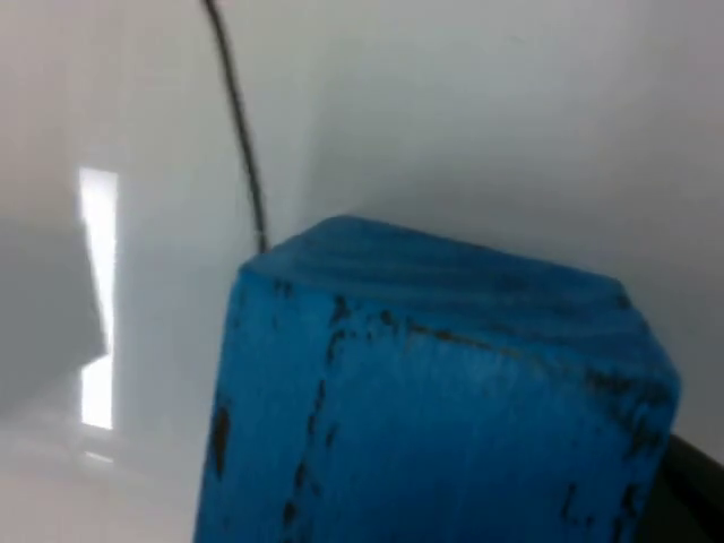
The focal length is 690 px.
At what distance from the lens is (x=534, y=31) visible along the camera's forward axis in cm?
11.2

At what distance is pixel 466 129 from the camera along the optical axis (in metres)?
0.12

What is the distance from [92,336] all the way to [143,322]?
0.01 m

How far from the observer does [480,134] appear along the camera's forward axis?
0.384 feet

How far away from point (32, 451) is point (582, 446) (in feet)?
0.41

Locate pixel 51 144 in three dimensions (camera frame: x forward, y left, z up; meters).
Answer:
(0.135, 0.060, 0.029)

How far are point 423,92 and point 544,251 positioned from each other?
0.112ft

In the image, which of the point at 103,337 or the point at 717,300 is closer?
the point at 717,300

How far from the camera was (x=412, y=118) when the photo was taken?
0.12m

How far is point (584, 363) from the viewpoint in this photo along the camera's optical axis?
0.07 metres

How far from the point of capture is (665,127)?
0.11 metres

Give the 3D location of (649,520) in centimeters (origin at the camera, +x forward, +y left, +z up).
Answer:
(8.5, -3.5, -2.8)

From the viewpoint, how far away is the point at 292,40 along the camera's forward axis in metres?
0.12

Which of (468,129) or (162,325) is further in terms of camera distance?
(162,325)

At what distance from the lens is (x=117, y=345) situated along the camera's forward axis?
0.467 ft

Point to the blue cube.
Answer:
(441, 407)

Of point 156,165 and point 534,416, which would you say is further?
point 156,165

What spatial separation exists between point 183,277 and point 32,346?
0.04 meters
